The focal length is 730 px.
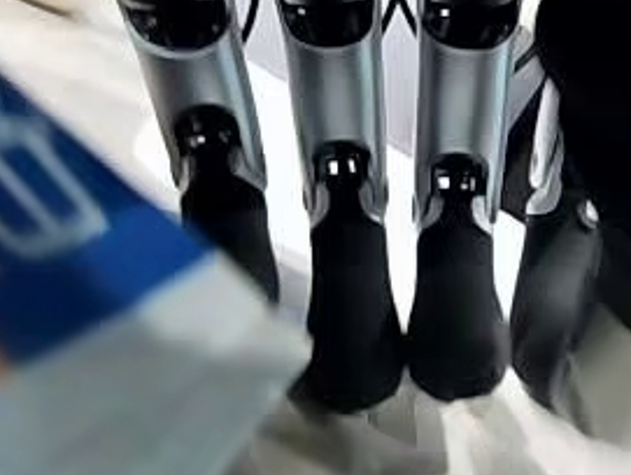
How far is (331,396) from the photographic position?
111mm

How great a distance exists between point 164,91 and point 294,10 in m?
0.024

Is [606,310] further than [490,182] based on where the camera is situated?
No

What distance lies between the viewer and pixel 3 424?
9.6 cm

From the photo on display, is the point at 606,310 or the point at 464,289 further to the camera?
the point at 464,289

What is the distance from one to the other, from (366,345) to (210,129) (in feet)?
0.152

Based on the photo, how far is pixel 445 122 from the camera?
122mm

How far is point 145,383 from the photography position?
4.27 inches

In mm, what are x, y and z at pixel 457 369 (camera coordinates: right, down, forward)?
(23, 21, 113)

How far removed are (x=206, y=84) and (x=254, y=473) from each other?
60 mm

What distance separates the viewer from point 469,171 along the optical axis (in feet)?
0.417

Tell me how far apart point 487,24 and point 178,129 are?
0.175 ft

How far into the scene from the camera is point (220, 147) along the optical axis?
13.2cm

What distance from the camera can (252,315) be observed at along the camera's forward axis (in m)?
0.122

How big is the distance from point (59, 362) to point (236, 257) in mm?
34

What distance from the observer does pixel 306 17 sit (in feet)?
0.382

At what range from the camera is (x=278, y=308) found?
0.439 ft

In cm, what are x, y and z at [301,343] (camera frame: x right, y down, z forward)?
(-0.2, 1.7, 11.7)

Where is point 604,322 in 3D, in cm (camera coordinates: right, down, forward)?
(3.9, 1.2, 9.3)
